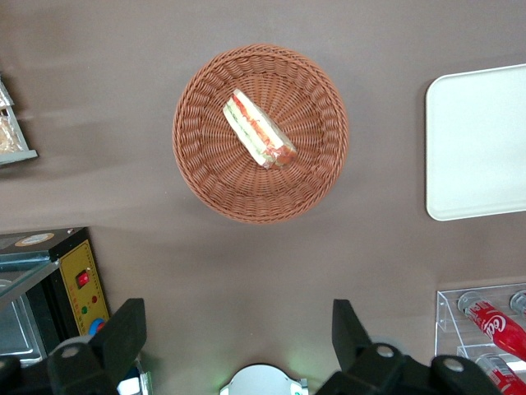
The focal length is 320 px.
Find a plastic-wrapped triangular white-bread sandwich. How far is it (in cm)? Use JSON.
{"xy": [271, 148], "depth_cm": 46.0}
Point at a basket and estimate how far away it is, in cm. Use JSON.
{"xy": [282, 81], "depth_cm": 54.3}
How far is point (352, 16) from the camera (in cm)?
52.7
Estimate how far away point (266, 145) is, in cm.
46.3
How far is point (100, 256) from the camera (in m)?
0.650
